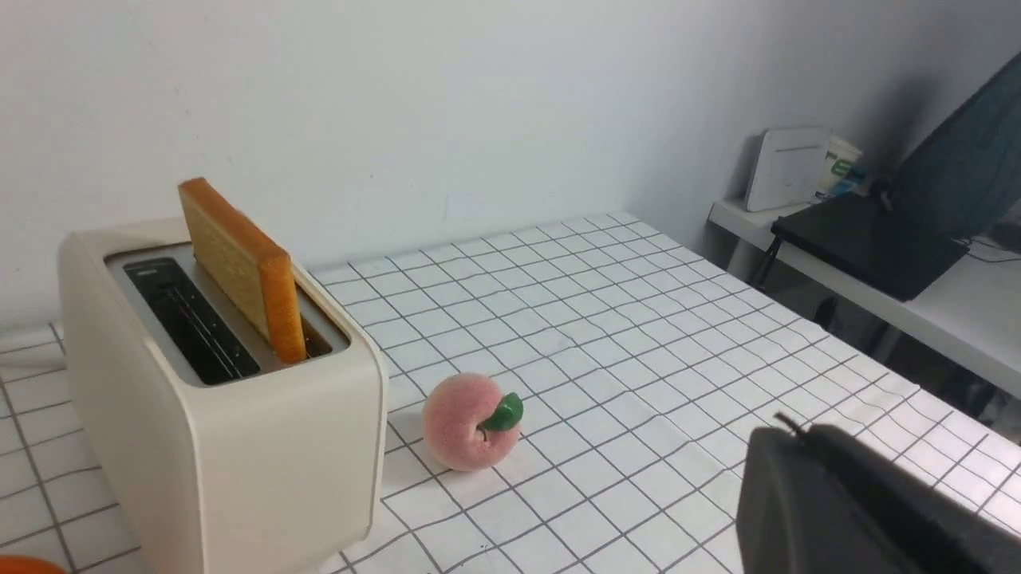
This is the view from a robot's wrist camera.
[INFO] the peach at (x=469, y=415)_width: 76 mm
